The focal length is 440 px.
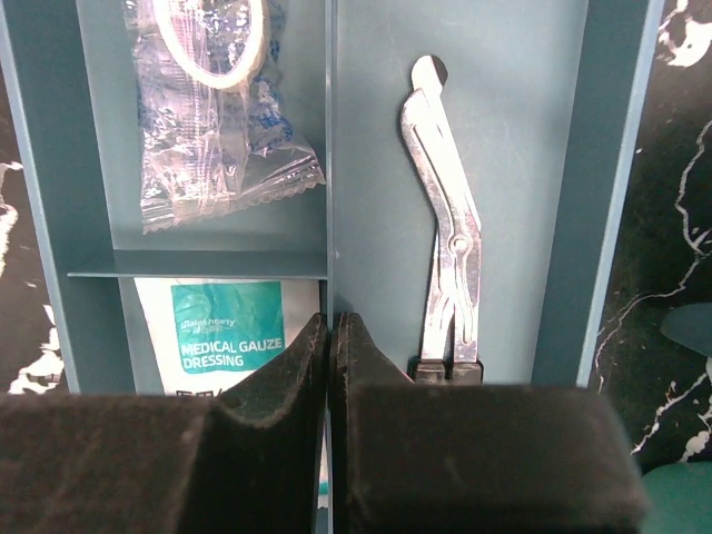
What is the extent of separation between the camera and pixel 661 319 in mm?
197

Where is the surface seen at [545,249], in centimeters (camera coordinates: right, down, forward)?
(6.3, -0.7, 14.7)

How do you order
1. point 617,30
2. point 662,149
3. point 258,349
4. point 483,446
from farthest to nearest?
point 662,149, point 258,349, point 617,30, point 483,446

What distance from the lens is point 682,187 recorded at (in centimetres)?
18.3

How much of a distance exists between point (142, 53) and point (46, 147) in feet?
0.116

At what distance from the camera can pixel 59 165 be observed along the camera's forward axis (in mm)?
117

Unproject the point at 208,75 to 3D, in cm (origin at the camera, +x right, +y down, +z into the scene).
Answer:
(-4.0, -5.2, 11.6)

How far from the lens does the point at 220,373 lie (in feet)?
0.488

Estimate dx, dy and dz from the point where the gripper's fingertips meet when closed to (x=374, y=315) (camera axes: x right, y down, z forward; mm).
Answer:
(14, -1, 4)

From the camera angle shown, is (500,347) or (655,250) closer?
(500,347)

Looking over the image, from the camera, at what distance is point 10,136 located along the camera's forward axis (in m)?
0.184

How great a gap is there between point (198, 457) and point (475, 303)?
0.128 m

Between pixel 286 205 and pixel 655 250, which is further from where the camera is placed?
pixel 655 250

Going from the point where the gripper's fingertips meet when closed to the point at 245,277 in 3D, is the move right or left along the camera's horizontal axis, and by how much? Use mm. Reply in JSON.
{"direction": "left", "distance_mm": 23}

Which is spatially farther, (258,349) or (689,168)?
(689,168)

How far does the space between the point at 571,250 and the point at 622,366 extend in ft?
0.338

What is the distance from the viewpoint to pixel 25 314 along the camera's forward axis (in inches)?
7.99

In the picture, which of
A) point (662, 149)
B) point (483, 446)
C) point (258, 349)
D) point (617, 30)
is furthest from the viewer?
point (662, 149)

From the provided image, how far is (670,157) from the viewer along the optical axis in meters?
0.180

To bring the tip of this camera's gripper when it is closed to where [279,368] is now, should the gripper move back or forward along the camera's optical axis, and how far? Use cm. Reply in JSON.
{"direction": "back", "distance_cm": 5.7}

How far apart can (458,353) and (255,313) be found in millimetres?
73

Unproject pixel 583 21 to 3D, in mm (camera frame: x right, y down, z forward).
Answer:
(65, -71, 124)

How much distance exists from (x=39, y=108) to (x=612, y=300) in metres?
0.220

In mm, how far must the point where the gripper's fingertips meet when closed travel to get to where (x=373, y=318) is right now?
15

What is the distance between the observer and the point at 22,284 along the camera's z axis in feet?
0.655

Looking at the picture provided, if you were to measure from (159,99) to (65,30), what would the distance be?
3.0cm

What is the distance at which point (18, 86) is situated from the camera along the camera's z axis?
0.104m
